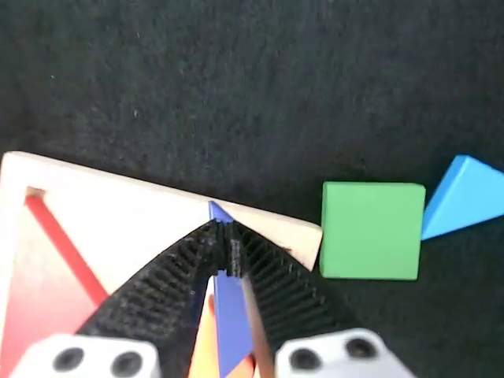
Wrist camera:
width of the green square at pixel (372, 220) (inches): 1.4
